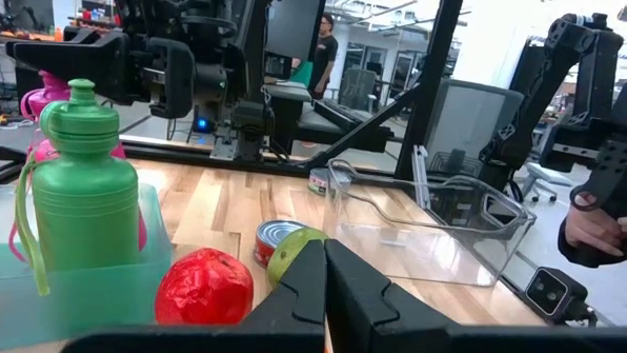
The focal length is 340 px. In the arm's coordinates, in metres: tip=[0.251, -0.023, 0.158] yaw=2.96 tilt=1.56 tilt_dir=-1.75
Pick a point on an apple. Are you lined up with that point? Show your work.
Apple: pixel (205, 289)
Where the gripper would land if lowered vertically: below the image
Offset right in the image ≈ -0.061 m
Offset up in the image ≈ 0.119 m
Image right, in the arm's axes = (cos(yaw), sin(yaw)) = (cos(2.96), sin(2.96)) = (-0.984, 0.181)
Image up, in the arm's axes = (-sin(yaw), cos(yaw)) = (-0.181, -0.984)
Move = offset right × image right + offset up × image up = -0.061 × (-0.984, 0.181) + 0.119 × (-0.181, -0.984) = (0.038, -0.128) m
Target = tip + move = (0.251, -0.023) + (0.038, -0.128) = (0.289, -0.151) m
Length of the move = √(0.038² + (-0.128)²) = 0.134 m
Lined up (within 0.02 m)? 0.134 ≥ 0.02, so no
